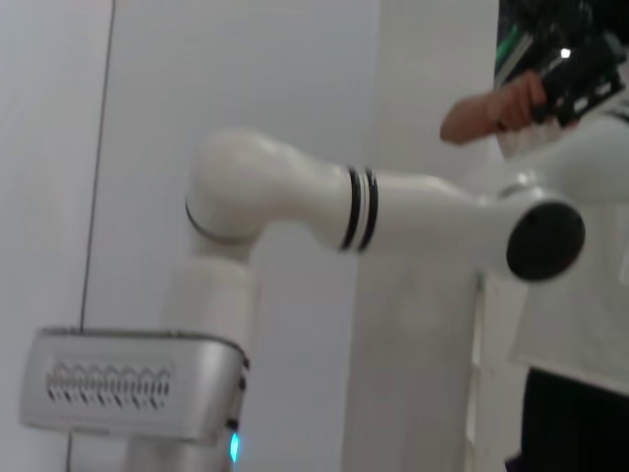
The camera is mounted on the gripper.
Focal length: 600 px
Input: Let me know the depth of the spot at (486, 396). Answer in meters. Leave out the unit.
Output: 1.728
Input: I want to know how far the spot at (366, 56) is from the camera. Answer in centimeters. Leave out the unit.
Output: 90.1
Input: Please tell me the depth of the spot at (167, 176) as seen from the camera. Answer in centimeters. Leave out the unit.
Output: 87.5
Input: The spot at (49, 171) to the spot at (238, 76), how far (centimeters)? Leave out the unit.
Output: 30.4
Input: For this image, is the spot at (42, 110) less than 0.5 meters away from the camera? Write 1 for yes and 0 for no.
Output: 0
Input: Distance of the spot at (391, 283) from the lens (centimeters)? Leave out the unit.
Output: 178.4
